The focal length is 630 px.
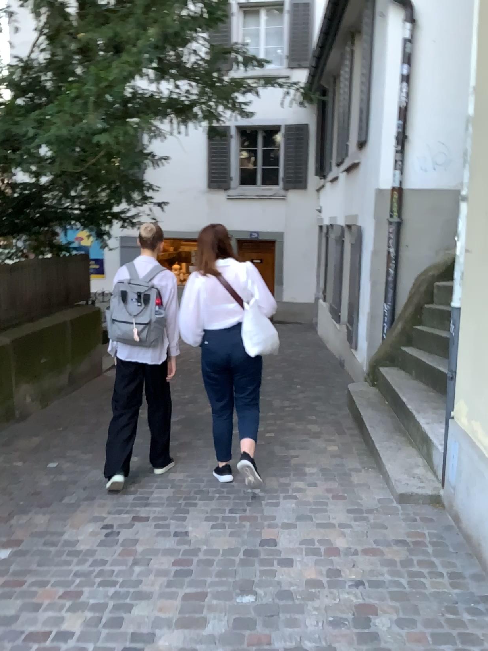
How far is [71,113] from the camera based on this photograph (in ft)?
12.6

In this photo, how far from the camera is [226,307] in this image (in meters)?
3.89

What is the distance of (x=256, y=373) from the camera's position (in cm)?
405

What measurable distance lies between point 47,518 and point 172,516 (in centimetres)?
72

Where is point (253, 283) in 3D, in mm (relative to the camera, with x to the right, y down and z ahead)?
(56, -255, 3893)

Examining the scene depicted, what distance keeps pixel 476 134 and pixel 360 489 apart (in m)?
2.16

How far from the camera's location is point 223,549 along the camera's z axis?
316 cm

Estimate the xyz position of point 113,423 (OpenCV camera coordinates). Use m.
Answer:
(-0.85, 0.64, 4.13)

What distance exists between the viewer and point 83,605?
2682mm

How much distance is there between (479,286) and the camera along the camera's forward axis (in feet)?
9.97

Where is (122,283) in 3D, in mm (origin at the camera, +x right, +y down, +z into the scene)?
(-765, -261, 3991)

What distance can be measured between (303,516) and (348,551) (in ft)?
1.62

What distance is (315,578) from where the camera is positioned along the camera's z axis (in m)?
2.82

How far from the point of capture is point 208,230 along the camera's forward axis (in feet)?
13.0

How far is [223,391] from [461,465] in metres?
1.52

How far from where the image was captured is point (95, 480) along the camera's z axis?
4.25 meters

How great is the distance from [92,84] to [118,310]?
137cm

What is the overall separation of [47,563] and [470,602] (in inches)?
76.6
